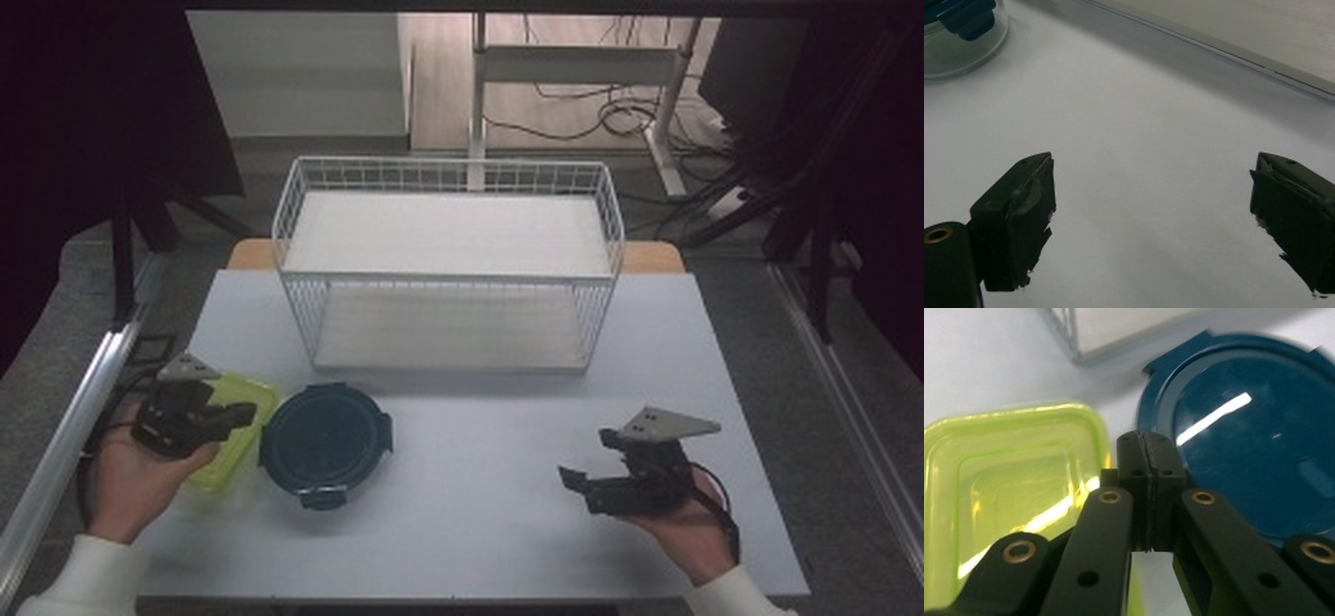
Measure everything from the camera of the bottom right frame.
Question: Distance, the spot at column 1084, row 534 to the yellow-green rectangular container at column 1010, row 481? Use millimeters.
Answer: 151

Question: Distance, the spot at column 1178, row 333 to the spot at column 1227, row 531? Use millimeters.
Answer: 242

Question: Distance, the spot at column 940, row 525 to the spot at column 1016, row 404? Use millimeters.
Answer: 104

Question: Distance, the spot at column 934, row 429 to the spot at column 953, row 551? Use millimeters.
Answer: 77

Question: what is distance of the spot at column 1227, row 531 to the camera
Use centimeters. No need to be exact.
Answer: 6

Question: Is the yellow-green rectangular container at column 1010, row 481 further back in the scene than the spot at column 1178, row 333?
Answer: no

